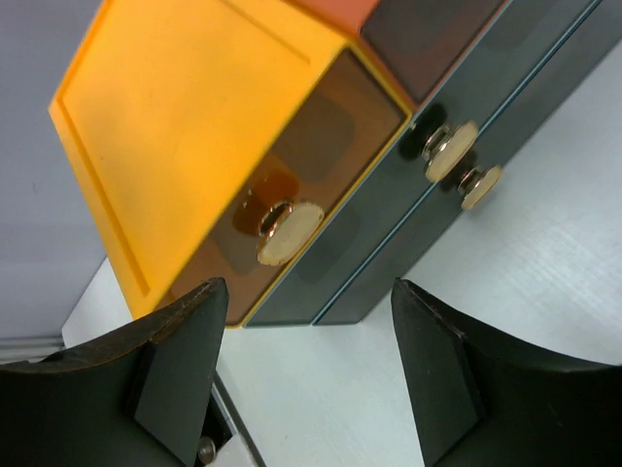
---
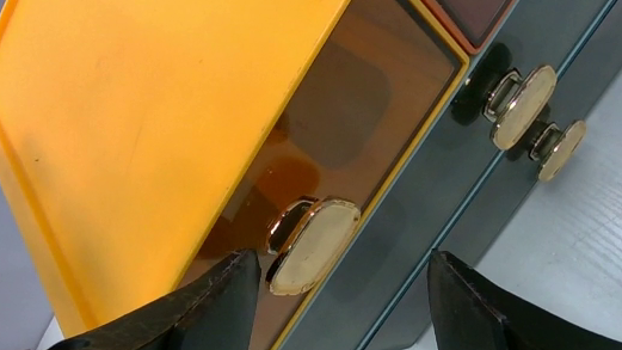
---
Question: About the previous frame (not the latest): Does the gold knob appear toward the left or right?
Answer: Right.

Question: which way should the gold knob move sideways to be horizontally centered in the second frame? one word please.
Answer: Left.

